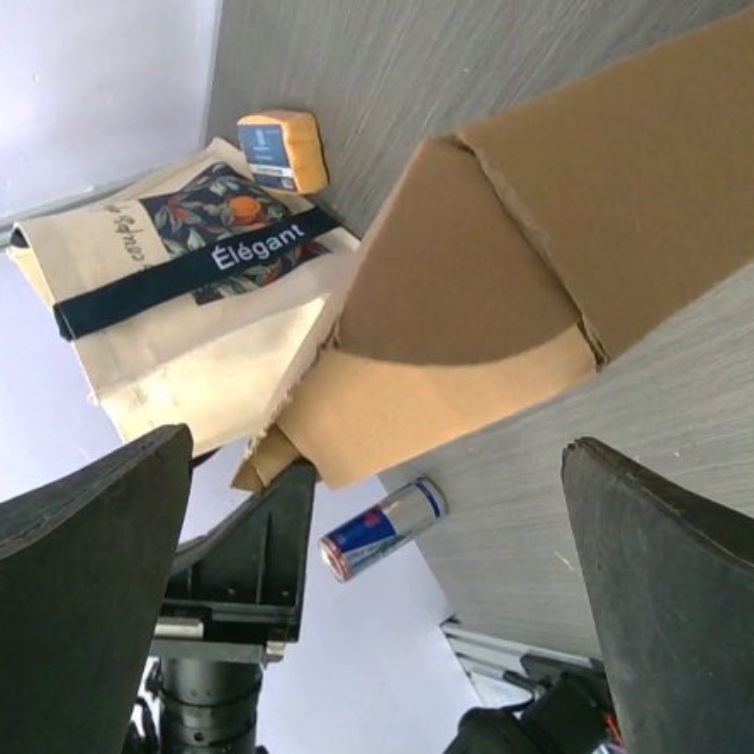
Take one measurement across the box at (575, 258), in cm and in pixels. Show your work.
Real span ≈ 6.1 cm
Opposite edges: (511, 111), (618, 355)
Span in pixels = √((618 - 511)² + (355 - 111)²) = 266 px
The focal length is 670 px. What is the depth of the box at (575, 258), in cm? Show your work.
Distance from the camera = focal length × real span / span in pixels = 670 × 6.1 / 266 = 15.4 cm
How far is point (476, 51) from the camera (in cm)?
38.6
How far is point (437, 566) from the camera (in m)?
0.815
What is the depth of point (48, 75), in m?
0.654
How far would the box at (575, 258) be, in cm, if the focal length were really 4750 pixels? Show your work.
Distance from the camera = focal length × real span / span in pixels = 4750 × 6.1 / 266 = 108.9 cm
